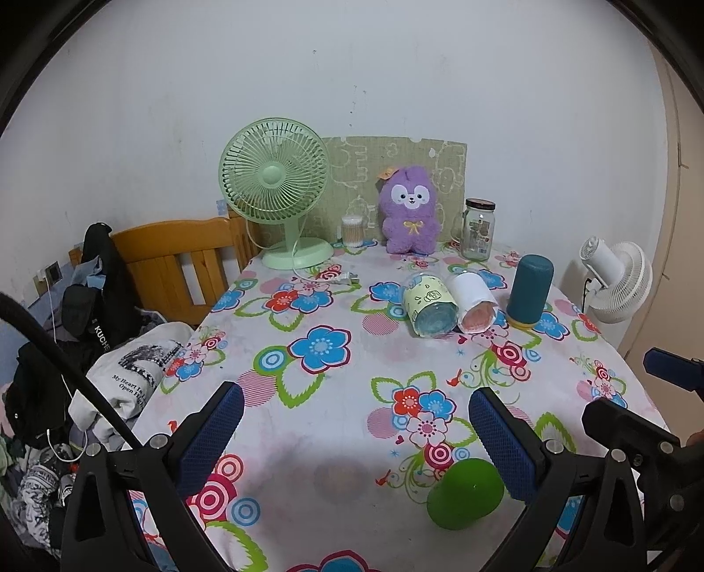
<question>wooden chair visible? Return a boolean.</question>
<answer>True</answer>
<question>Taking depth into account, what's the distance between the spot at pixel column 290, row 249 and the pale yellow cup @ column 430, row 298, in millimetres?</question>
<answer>393 mm</answer>
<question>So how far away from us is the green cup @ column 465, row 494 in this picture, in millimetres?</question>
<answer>143 mm</answer>
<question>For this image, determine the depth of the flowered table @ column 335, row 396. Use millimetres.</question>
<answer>285 mm</answer>
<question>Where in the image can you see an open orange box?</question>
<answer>I can't find the open orange box in this picture.</answer>
